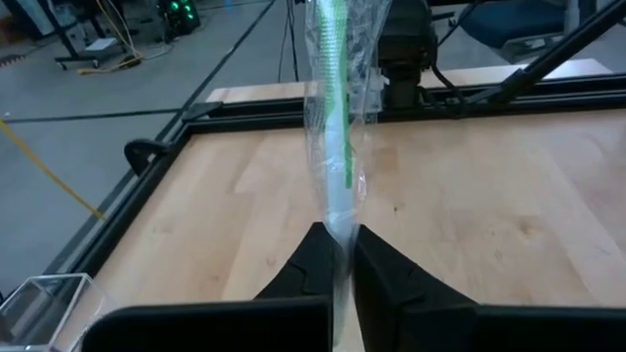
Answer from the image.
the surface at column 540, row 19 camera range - 149.2 centimeters
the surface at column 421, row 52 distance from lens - 44.3 centimeters
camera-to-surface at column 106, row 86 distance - 316.4 centimeters
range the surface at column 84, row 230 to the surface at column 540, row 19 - 246.0 centimeters
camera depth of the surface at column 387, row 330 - 6.3 centimeters
